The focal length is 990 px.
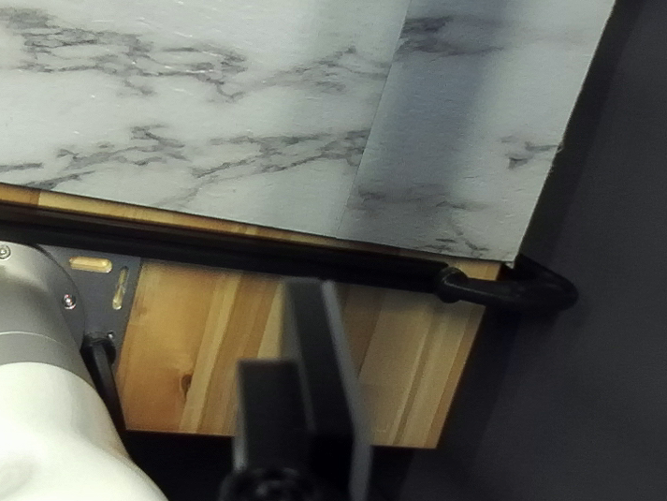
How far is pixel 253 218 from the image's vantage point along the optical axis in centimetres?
66.7

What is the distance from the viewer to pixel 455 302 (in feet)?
2.404

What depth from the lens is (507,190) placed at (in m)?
0.748

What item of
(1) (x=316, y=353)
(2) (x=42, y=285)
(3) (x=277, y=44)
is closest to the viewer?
(1) (x=316, y=353)

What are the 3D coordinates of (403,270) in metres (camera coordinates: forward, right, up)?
(0.717, 0.048, -0.015)

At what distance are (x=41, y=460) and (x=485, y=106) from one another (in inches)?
17.28

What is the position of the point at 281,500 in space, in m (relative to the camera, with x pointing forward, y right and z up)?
(0.103, -0.006, -0.026)

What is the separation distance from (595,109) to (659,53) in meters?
0.056

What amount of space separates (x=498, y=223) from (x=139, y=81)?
0.972ft

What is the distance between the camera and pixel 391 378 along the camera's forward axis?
0.761 metres

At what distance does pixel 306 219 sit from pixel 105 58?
18.0cm

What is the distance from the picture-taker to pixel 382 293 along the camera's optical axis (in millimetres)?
730

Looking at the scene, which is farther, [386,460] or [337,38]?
[386,460]

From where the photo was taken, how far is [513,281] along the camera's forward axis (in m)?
0.747

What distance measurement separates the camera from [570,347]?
2.492ft

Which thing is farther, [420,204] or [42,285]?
[420,204]

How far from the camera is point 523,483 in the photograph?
780 mm

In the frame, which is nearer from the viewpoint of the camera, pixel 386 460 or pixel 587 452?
pixel 587 452

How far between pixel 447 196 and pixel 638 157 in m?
0.132

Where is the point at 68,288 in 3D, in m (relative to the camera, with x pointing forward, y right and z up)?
(0.598, -0.165, -0.024)

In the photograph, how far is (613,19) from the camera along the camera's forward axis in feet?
2.402

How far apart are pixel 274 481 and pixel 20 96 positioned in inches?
20.20

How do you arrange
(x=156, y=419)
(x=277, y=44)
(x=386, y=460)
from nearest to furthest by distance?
(x=277, y=44)
(x=156, y=419)
(x=386, y=460)
